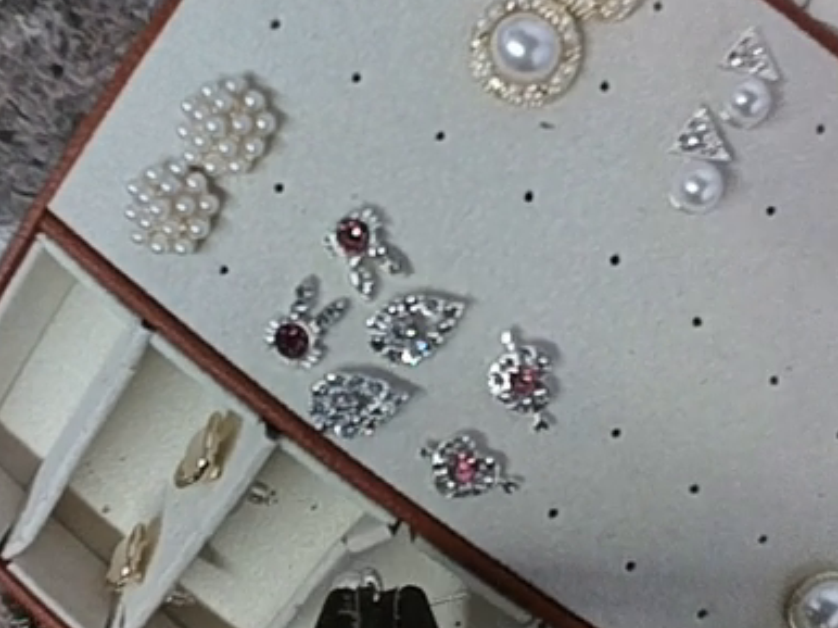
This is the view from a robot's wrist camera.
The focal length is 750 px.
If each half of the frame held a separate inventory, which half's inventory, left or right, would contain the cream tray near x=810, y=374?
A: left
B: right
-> B
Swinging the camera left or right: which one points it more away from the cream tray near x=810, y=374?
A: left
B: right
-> A
